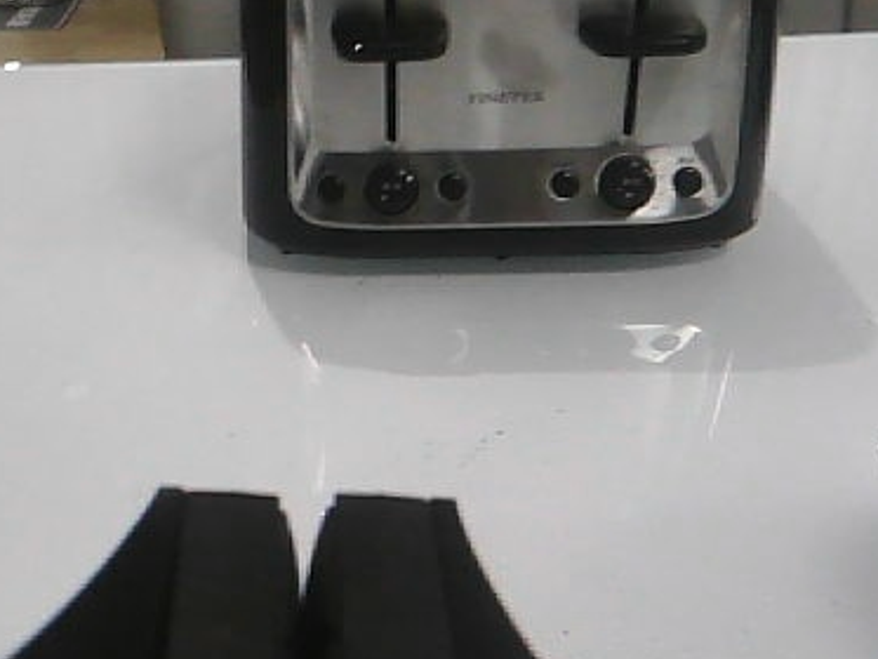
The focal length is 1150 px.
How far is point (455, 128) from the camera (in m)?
0.565
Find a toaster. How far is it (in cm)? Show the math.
Location: (511, 38)
Edges: (243, 48), (773, 48)
Apparent span = 773 - 243 = 530 px
Actual span ≈ 24.8 cm
Distance = focal length · actual span / apparent span = 1150 · 24.8 / 530 = 53.8 cm
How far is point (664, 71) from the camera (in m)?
0.550
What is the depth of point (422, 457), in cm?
46.0
